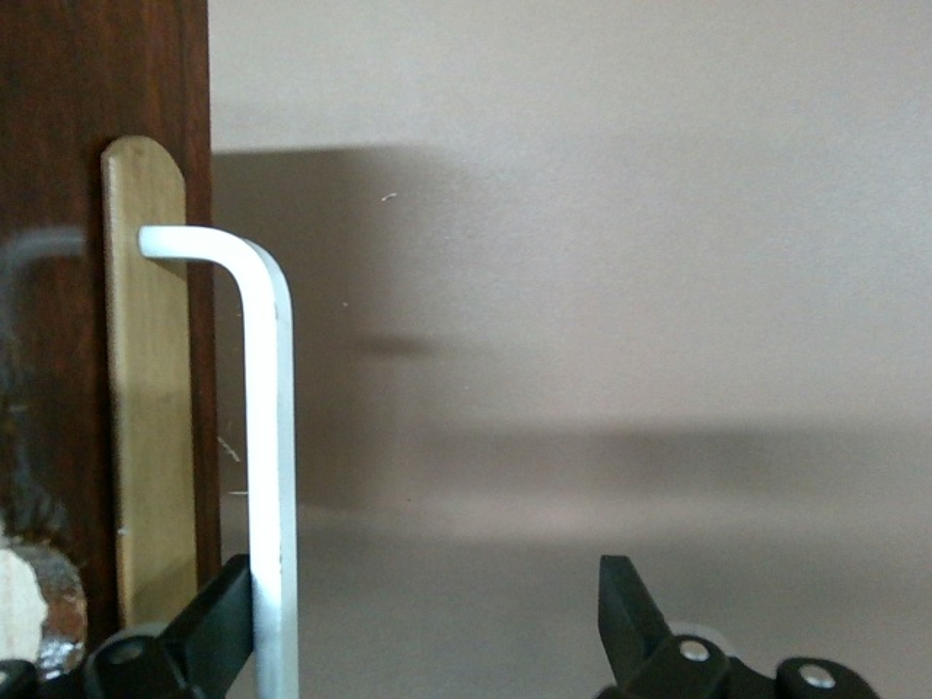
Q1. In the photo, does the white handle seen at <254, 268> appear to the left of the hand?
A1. Yep

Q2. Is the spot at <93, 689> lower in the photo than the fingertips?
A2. Yep.

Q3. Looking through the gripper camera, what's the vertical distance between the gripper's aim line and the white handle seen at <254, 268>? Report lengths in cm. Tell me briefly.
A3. Moving 8.5 centimetres up aligns it.

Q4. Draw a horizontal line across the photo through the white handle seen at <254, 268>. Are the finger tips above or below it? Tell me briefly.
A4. In the photo, the finger tips are below the white handle seen at <254, 268>.

